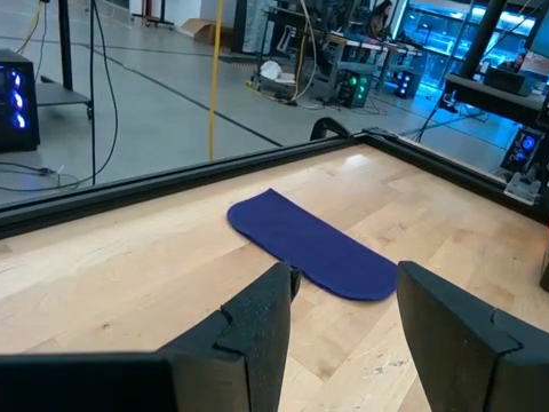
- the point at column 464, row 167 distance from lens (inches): 27
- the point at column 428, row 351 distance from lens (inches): 3
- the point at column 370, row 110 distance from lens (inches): 184
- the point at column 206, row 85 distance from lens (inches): 169
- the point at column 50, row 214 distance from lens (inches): 13
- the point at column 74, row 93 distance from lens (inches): 107
